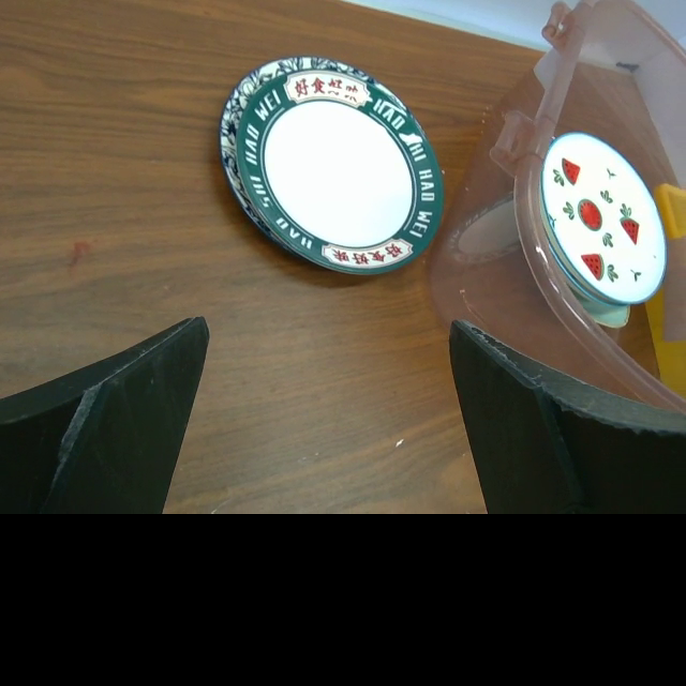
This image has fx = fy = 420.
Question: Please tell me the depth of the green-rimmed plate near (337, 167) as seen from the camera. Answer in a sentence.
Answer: From where the picture was taken, the green-rimmed plate near (337, 167) is about 39.1 centimetres away.

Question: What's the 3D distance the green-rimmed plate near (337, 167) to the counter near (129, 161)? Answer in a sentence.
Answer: The green-rimmed plate near (337, 167) and the counter near (129, 161) sit about 17.4 centimetres from each other.

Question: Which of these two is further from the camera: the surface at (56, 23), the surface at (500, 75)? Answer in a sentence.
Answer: Looking at the surface at (56, 23) and the surface at (500, 75), the one further back is the surface at (500, 75).

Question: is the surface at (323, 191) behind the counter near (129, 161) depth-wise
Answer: yes

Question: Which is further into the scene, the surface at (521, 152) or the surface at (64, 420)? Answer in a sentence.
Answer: Of the pair the surface at (521, 152) and the surface at (64, 420), the one farther out is the surface at (521, 152).

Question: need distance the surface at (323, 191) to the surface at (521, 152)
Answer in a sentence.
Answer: In the real scene, the surface at (323, 191) and the surface at (521, 152) are separated by 16.9 centimetres, point to point.

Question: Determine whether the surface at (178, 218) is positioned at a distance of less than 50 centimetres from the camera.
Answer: yes

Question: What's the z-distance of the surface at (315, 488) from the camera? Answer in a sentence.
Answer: The image puts the surface at (315, 488) at a depth of 30.6 centimetres.

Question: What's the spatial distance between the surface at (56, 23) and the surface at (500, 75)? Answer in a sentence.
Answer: The surface at (500, 75) lies at a distance from the surface at (56, 23) of about 50.4 centimetres.

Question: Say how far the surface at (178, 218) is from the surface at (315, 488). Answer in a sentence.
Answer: The real-world distance between the surface at (178, 218) and the surface at (315, 488) is approximately 22.8 centimetres.

